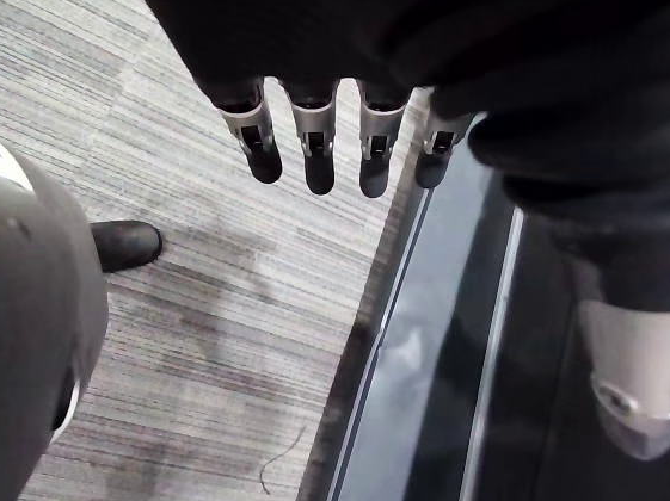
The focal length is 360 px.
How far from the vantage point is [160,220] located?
21.93 inches

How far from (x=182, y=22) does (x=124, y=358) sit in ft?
1.79

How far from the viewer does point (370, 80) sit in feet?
0.28

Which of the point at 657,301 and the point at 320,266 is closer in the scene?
the point at 657,301

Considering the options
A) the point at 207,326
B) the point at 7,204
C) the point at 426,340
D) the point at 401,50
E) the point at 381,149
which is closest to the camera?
the point at 401,50

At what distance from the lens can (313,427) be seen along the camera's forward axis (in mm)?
571

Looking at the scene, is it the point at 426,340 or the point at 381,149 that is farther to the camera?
the point at 426,340

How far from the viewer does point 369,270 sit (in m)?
0.64

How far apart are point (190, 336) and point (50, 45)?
44.3 cm

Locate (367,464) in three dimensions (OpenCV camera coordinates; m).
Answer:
(0.042, 0.278, 0.454)

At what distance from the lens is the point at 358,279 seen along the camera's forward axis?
62.9 centimetres

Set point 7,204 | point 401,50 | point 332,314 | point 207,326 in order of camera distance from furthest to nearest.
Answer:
point 332,314 → point 207,326 → point 7,204 → point 401,50

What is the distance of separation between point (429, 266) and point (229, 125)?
442 millimetres

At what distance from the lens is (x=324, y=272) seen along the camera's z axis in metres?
0.61

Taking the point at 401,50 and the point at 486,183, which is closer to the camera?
the point at 401,50

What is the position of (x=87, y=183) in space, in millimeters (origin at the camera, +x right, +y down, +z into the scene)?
(-338, -91, 537)

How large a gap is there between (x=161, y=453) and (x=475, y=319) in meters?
0.49

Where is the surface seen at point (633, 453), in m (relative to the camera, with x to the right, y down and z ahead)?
(0.089, 0.061, 0.099)

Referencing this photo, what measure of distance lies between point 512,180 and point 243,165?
0.57 m

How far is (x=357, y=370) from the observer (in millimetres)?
523

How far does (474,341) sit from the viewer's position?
1.731ft

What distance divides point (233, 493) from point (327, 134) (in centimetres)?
57.1

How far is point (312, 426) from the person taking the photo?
1.873ft
